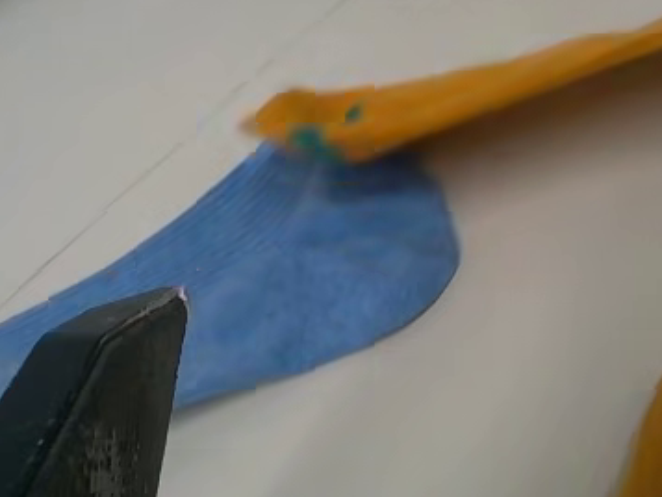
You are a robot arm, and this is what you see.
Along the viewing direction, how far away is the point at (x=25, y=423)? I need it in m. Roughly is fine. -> Approximately 0.07m.
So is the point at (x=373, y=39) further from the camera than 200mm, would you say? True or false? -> True.
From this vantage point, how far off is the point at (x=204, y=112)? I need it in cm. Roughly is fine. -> Approximately 30cm.
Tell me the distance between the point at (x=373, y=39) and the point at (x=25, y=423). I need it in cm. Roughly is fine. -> Approximately 26cm.
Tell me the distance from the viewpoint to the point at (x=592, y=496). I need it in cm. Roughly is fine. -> Approximately 15cm.
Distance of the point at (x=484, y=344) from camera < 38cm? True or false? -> True.
